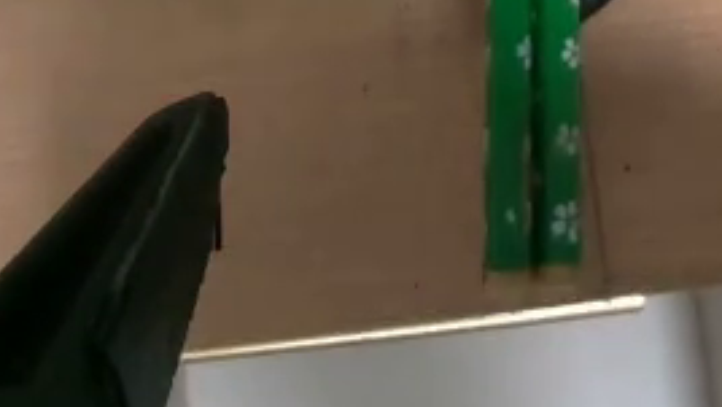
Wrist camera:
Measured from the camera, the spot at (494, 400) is 57 cm away.
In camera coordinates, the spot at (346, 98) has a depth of 17 cm.
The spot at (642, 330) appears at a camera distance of 55 cm.
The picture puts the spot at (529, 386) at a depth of 56 cm.
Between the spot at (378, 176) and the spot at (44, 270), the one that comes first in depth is the spot at (44, 270).
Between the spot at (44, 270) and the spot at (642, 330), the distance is 51 cm.
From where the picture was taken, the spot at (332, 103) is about 17 cm away.
